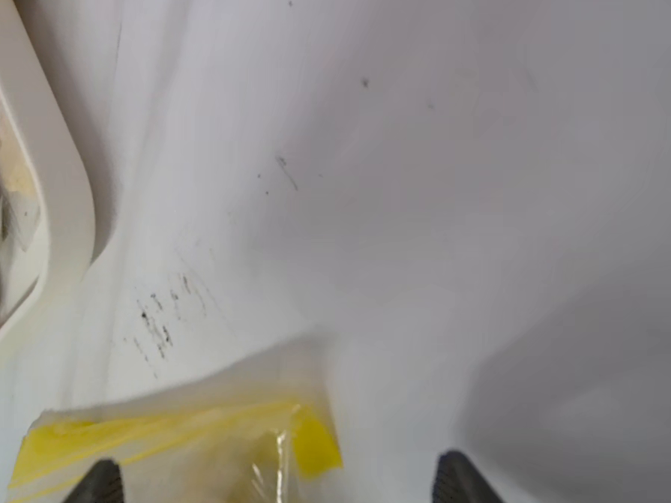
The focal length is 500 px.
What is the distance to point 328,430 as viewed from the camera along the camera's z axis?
5.00 inches

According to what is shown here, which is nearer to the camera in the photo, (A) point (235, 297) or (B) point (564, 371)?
(B) point (564, 371)

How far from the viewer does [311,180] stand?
115mm

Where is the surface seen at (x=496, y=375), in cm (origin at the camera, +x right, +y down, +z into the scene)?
(3.0, 2.2, 10.3)

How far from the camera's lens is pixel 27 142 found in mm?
130

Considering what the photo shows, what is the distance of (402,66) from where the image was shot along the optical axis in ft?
0.325

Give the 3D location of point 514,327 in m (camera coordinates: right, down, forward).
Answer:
(0.032, 0.012, 0.099)

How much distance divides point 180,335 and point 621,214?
11.5cm

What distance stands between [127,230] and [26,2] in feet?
0.283

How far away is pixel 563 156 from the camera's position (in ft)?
0.293

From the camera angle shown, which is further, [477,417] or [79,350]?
[79,350]

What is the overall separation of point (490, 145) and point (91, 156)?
124 millimetres

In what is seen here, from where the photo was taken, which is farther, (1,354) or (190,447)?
(1,354)

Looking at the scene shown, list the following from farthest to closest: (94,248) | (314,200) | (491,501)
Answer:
(94,248) > (314,200) > (491,501)

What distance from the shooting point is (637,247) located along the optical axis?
87 millimetres

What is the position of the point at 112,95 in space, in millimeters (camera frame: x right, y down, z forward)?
(-68, -44, 143)

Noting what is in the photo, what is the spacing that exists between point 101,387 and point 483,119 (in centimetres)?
15.5

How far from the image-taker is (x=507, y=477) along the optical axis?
10.6 centimetres

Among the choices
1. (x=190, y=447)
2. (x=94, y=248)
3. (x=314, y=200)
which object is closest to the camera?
(x=314, y=200)

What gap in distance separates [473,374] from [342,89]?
0.060 meters

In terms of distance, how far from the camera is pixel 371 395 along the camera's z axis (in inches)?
4.67

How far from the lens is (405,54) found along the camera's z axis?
0.323 ft
